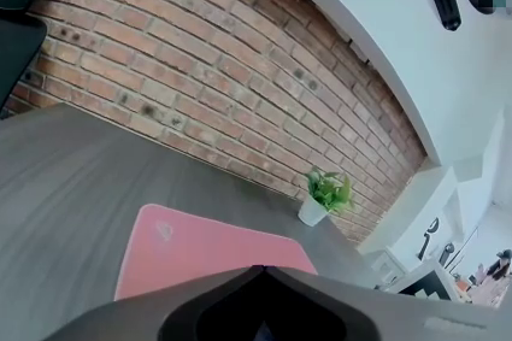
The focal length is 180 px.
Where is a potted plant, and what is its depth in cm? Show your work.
Location: (328, 190)
Endpoints: (307, 195), (347, 204)
Apparent size = √((347 − 307)² + (204 − 195)²) = 41 px
Physical size ≈ 14.7 cm
Distance from the camera = focal length × physical size / apparent size = 180 × 14.7 / 41 = 64.5 cm
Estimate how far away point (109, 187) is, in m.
0.279
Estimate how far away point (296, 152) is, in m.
0.727
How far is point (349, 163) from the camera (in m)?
0.839
